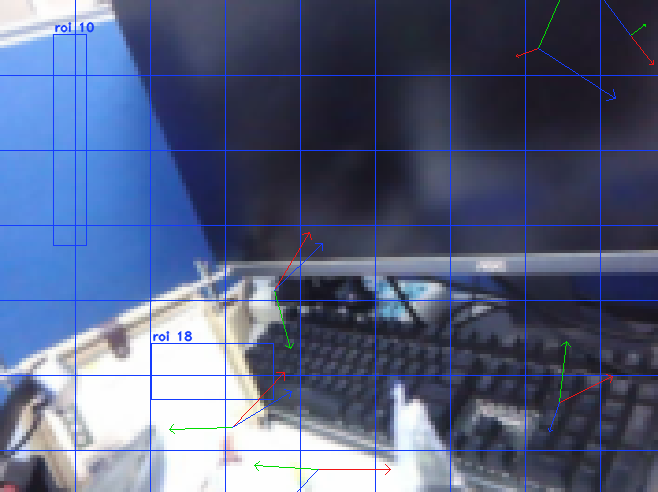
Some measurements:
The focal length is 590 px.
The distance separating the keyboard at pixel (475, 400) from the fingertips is 41.8 cm.
